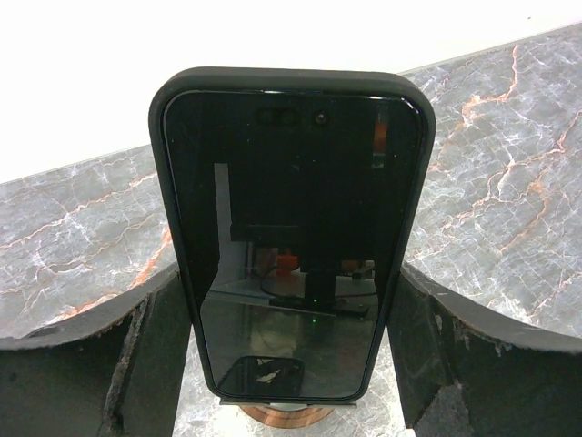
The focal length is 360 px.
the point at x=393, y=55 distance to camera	32.7 cm
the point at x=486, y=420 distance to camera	7.0 cm
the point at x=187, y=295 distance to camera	12.4 cm
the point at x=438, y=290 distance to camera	10.4 cm
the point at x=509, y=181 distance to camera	29.2 cm
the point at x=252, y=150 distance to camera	9.3 cm
